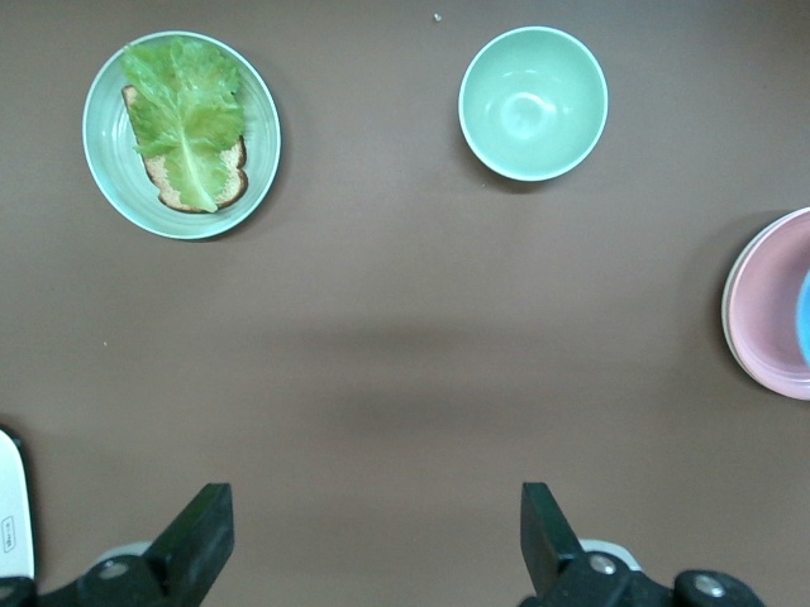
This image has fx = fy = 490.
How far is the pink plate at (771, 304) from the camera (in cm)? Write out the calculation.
Real size ≈ 16.1 cm
Edge pixels: (765, 228), (765, 386)
Size in pixels = 386 − 228 = 158 px
Distance from the camera = focal length × real size ÷ size in pixels = 490 × 16.1 ÷ 158 = 49.9 cm
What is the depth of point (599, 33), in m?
0.477
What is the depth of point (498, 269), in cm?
51.1
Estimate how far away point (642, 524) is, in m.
0.544
